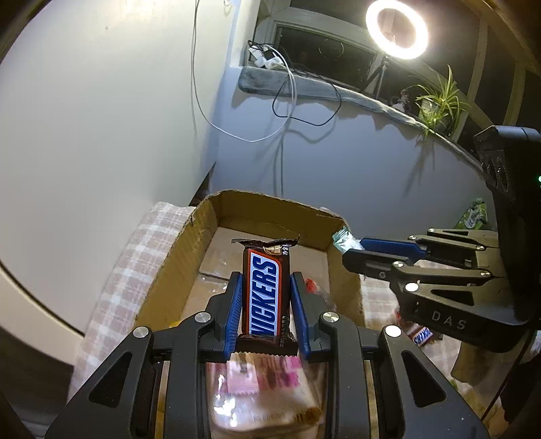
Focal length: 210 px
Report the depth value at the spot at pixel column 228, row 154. About 650 mm
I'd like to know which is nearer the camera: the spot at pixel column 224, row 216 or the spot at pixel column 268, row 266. The spot at pixel column 268, row 266
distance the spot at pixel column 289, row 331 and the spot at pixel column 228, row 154 About 634 mm
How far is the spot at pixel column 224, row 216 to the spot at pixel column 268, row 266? About 172 mm
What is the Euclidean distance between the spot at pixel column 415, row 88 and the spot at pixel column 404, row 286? About 881 mm
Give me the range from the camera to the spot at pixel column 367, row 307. About 227 mm
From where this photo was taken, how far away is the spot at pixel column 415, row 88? About 528 mm
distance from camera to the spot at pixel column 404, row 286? About 90 mm
